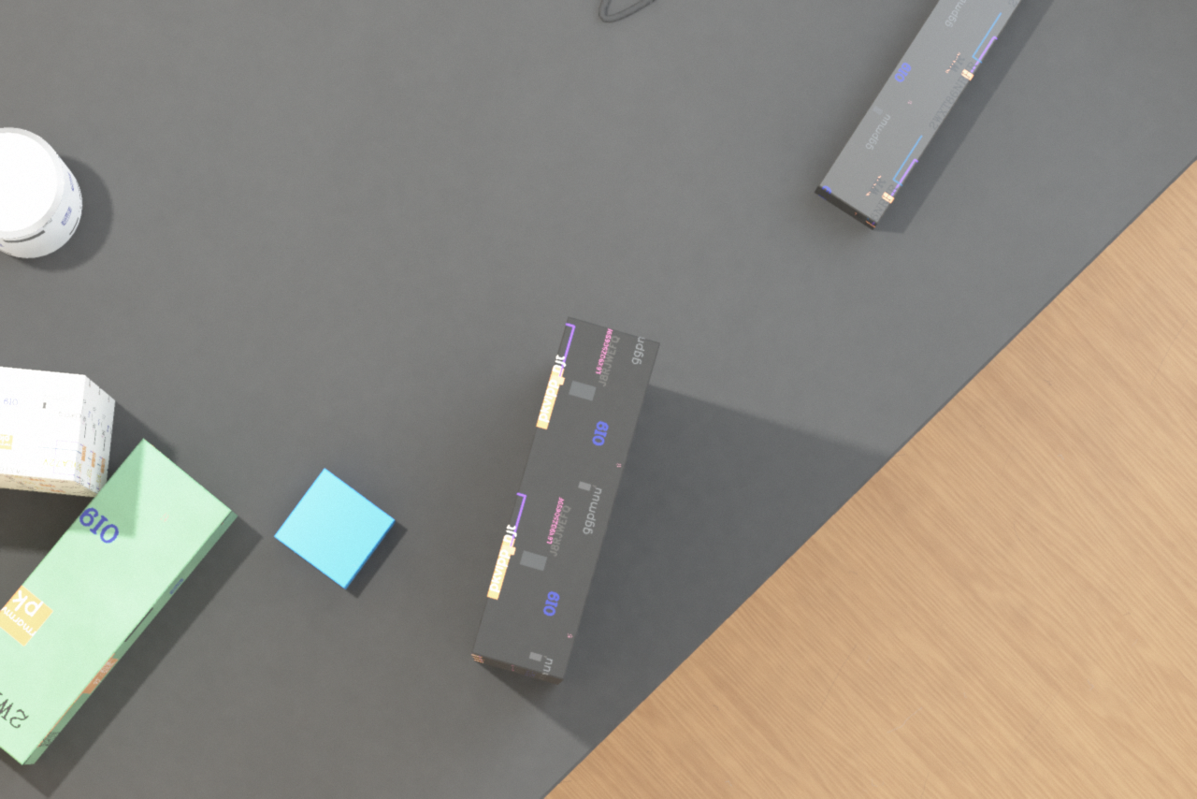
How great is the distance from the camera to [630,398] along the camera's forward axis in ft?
8.243

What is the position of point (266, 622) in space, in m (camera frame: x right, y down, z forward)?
(-0.204, 0.137, 2.794)

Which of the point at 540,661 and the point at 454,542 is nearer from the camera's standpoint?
the point at 540,661

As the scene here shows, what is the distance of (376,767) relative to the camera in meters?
2.789

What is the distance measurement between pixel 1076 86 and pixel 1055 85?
1.3 centimetres

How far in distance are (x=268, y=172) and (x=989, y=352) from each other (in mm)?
460

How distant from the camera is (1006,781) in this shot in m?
3.445

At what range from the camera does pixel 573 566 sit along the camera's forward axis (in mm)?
2505

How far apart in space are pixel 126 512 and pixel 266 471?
0.360 ft

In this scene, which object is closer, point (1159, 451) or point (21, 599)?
point (21, 599)

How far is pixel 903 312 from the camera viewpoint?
2.816 metres

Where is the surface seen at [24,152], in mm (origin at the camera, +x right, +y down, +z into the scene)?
(-340, -146, 2690)

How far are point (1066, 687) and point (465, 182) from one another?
848 millimetres

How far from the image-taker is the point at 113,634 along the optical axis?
2.723 m

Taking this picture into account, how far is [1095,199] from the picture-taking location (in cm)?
282.3

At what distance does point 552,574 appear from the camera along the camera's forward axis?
2.505 metres

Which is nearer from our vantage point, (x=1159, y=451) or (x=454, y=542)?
(x=454, y=542)
